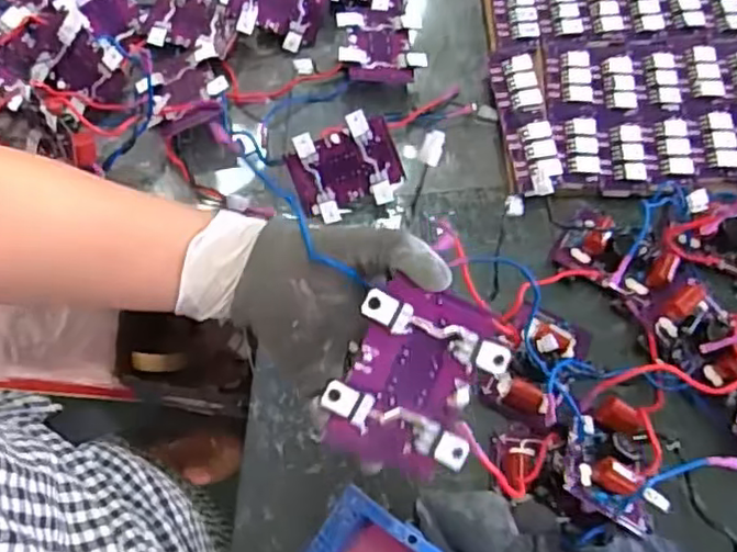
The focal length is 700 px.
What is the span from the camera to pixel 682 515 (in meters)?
0.57

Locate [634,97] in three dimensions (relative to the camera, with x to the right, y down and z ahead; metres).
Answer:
(0.249, -0.171, 0.700)

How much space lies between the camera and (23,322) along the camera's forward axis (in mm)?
1087

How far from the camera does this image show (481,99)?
71.4cm

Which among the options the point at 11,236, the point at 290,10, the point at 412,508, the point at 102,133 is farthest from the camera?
the point at 290,10

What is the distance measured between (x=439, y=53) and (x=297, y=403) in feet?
1.28

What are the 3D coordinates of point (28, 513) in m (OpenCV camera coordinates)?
(-0.129, 0.090, 0.255)

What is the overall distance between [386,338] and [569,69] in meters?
0.45

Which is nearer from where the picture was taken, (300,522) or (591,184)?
(300,522)

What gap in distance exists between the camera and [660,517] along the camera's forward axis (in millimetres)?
572

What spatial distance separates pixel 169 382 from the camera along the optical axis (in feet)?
3.20

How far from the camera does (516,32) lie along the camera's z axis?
0.72 meters

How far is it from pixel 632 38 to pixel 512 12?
0.390 feet

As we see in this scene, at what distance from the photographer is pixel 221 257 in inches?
15.53

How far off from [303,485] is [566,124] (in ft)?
1.34

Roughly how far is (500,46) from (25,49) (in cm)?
48.0

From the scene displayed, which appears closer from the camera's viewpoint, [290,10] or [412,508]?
[412,508]

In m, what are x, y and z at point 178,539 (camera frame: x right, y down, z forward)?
(-0.123, 0.169, 0.444)

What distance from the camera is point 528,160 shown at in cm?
66.3

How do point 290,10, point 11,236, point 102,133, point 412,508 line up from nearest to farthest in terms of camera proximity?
point 11,236 < point 412,508 < point 102,133 < point 290,10

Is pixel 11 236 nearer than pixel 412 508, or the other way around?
pixel 11 236

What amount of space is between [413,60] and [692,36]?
278 millimetres

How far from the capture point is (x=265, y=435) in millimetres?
577
